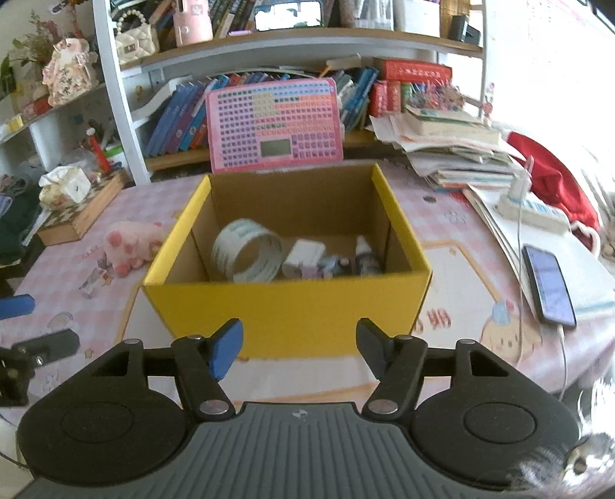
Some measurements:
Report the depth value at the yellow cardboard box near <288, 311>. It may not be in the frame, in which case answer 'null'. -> roughly 0.232 m
